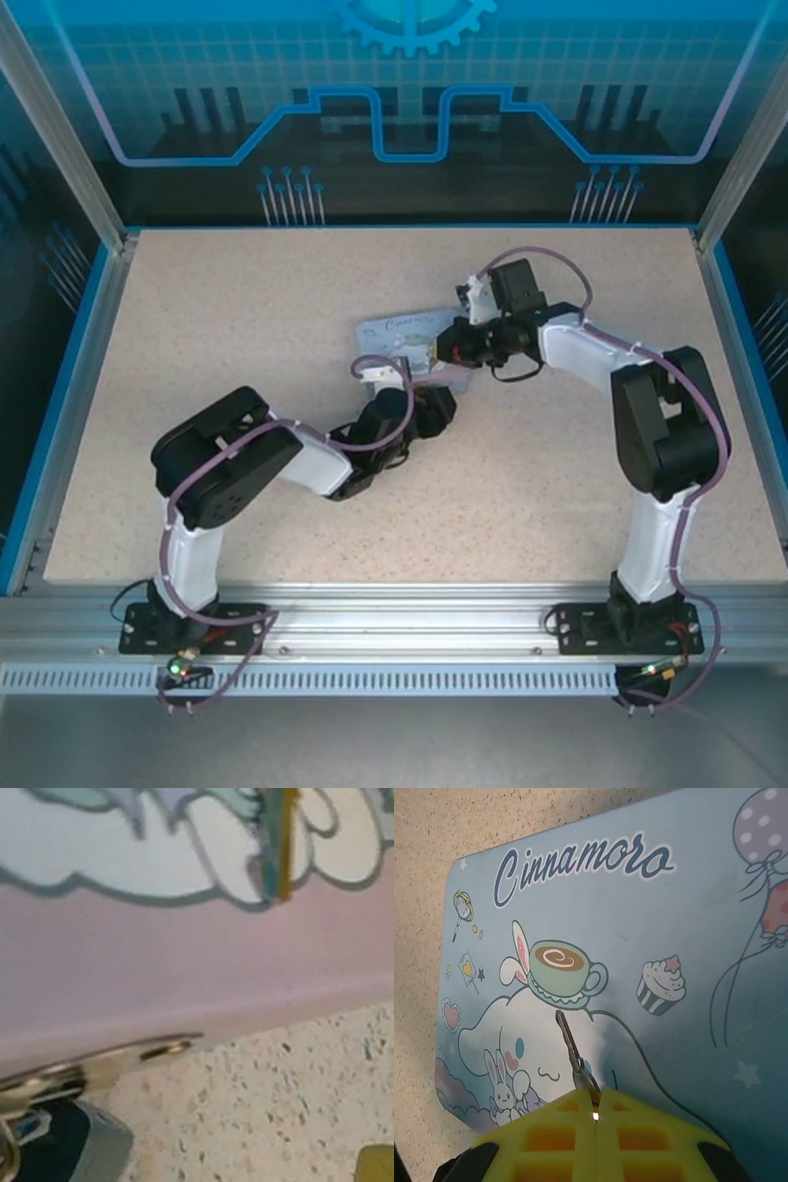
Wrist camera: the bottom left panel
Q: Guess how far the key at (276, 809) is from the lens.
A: about 7.4 centimeters
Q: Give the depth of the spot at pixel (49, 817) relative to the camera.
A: about 5.2 centimeters
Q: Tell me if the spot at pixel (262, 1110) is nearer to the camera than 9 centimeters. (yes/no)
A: no
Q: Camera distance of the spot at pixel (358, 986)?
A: about 7.8 centimeters
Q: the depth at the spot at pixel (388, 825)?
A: about 9.0 centimeters
